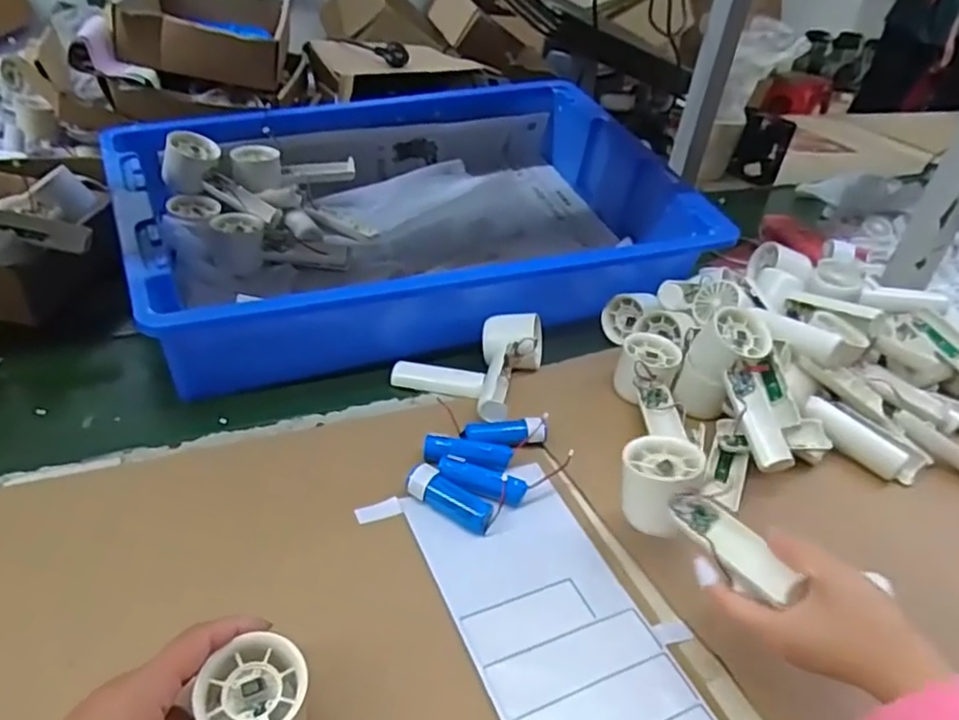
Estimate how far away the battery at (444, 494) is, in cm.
52.0
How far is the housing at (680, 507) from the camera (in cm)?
44.8
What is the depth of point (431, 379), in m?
0.645
